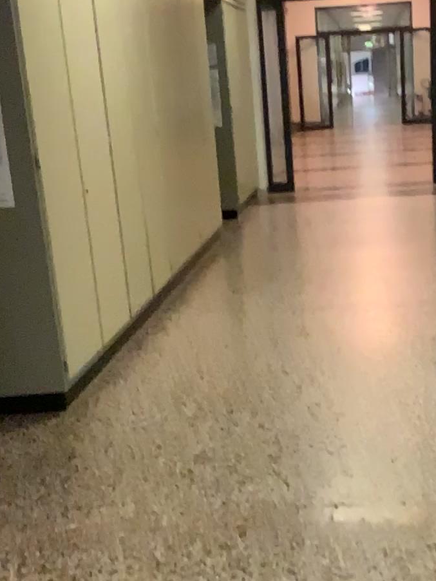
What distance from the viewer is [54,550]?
3.41 meters

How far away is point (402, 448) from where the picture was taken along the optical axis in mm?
4035

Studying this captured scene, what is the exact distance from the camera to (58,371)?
4824 millimetres

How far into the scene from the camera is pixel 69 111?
4.99 metres

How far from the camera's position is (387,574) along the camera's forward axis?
3029 mm

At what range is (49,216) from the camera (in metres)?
4.69

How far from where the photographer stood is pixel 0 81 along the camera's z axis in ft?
14.9

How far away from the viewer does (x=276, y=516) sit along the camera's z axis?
11.6 ft
